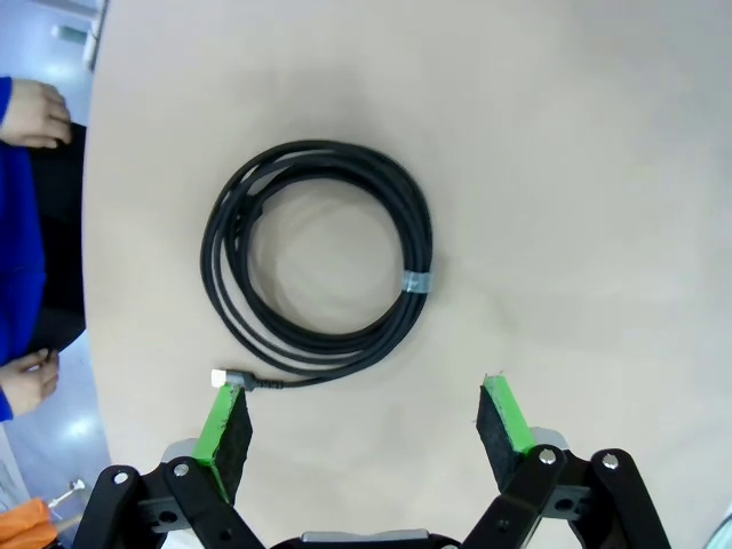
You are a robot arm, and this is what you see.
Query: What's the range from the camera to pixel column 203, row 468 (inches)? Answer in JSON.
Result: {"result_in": 3.7}
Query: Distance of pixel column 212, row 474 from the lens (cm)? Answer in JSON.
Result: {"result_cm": 9.6}
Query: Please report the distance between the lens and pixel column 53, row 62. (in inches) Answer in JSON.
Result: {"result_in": 53.9}
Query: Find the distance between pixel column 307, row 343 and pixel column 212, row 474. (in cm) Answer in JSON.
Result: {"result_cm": 16.2}
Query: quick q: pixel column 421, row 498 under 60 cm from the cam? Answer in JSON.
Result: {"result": true}
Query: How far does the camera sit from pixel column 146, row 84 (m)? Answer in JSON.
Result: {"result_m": 0.264}
